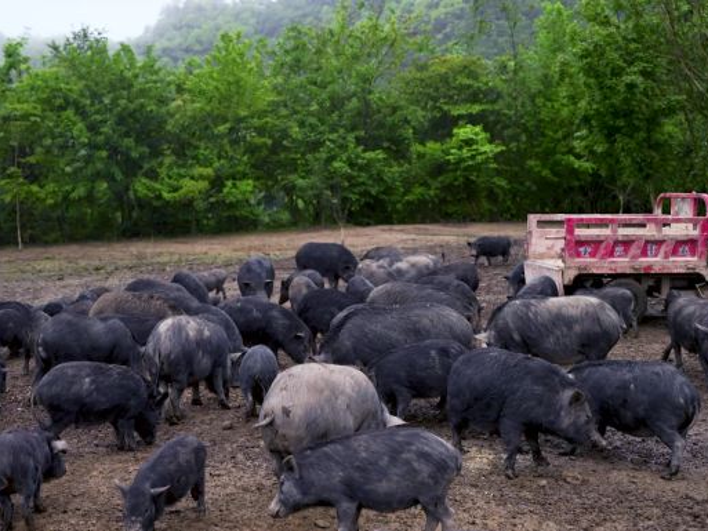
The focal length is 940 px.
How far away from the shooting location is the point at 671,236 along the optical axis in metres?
12.5

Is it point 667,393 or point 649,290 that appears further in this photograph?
point 649,290

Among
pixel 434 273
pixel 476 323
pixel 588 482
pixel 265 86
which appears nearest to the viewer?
pixel 588 482

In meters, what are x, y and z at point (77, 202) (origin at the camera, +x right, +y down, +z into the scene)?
(-9.04, -2.08, 30.49)

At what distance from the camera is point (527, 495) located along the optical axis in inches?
263

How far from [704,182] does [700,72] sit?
772cm

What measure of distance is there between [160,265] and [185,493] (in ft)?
55.2

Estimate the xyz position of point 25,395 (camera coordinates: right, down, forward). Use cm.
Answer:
(-354, 140, 1001)

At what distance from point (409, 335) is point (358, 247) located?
54.9 feet

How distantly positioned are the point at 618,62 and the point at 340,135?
14624 mm

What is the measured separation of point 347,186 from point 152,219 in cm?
673

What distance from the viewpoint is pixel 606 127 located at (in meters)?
20.5

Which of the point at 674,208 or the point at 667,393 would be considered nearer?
the point at 667,393

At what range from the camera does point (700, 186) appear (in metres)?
23.7

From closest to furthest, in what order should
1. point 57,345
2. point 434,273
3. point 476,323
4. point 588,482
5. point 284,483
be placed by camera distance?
point 284,483
point 588,482
point 57,345
point 476,323
point 434,273

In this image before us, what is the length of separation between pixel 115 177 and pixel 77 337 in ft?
68.0

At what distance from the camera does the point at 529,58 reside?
35.6 metres

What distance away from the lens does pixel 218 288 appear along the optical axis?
16.8 meters

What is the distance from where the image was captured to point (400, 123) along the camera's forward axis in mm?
34284

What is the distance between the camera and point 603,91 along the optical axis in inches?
783

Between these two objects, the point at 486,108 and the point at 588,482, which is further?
the point at 486,108

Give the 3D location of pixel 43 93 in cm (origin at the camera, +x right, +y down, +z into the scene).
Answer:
(-983, -546, 2941)

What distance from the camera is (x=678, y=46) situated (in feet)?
42.3
